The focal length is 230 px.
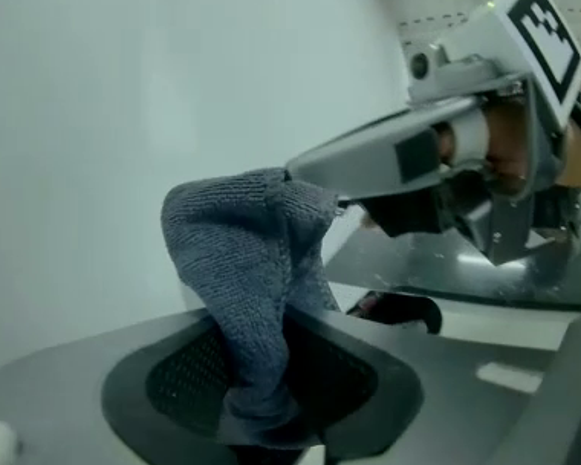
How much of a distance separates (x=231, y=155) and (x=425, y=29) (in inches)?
191.64

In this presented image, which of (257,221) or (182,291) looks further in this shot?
(182,291)

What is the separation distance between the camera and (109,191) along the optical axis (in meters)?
0.125

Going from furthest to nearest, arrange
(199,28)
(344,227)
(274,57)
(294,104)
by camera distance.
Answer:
(344,227) → (294,104) → (274,57) → (199,28)

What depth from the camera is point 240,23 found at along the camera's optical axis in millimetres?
203

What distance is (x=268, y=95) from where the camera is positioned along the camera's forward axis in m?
0.259

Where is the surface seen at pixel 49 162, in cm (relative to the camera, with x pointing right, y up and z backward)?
(-14.1, 3.7, -8.8)

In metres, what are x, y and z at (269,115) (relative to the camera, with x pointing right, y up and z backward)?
(-0.023, 0.147, -0.265)

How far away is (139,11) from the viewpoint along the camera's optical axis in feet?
0.353

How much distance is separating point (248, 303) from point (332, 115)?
0.439 meters

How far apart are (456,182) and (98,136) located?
23.6cm

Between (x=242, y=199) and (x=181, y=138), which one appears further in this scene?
(x=181, y=138)

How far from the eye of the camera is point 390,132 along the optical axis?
0.317 ft

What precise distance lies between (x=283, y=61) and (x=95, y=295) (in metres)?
0.356

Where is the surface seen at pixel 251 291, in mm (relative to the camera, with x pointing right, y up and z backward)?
(-15, -24, -92)

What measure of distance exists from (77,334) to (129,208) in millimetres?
97

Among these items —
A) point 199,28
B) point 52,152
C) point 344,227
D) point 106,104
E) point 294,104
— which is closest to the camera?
point 52,152

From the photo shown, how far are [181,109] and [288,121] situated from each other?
0.172 metres

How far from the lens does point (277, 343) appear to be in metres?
0.096

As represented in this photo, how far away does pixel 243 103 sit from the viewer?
0.226m

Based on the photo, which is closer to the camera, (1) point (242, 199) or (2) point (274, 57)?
(1) point (242, 199)

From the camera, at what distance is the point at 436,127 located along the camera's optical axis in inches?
3.69

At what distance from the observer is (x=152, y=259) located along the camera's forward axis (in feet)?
0.524
